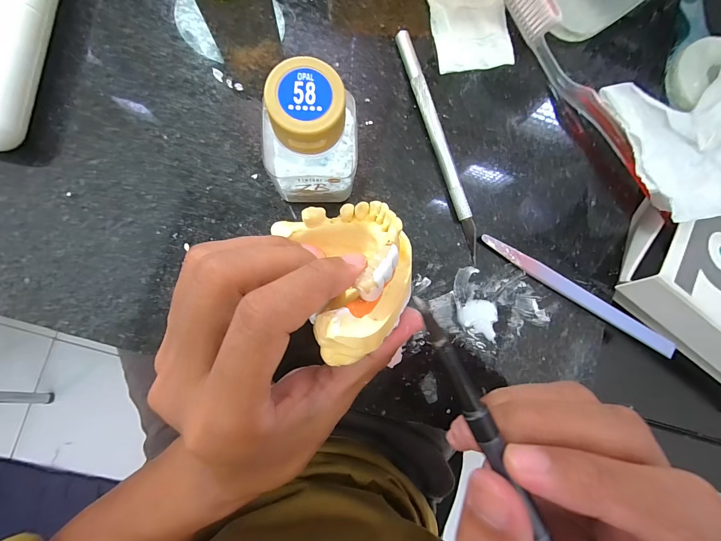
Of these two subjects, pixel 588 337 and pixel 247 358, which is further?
pixel 588 337

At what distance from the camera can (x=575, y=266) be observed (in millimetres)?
194

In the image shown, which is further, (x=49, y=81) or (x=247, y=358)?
(x=49, y=81)

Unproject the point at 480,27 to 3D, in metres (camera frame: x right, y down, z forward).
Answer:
(0.074, -0.150, 0.195)

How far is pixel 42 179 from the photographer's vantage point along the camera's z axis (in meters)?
0.169

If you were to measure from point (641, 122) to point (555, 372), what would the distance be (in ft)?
0.515

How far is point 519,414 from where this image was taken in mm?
107

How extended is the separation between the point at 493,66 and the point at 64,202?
259 mm

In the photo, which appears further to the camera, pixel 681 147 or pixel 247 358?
pixel 681 147

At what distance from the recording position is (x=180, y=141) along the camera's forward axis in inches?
6.96

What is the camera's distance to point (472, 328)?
0.613ft

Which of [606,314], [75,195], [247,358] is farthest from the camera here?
[606,314]

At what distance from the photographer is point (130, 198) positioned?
17.3cm

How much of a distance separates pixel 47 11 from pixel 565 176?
304 millimetres

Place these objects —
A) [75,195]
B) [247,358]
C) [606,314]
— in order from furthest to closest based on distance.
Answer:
1. [606,314]
2. [75,195]
3. [247,358]

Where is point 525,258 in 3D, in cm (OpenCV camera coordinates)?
(9.8, -0.7, 18.8)

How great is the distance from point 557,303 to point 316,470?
28.2 cm

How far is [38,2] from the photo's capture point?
0.159 m

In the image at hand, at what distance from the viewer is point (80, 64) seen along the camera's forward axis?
173 mm

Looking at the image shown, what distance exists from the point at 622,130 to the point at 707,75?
0.316 ft

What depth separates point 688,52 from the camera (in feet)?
0.705

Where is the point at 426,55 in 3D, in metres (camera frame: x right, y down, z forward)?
(0.040, -0.131, 0.192)

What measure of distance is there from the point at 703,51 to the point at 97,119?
15.23 inches
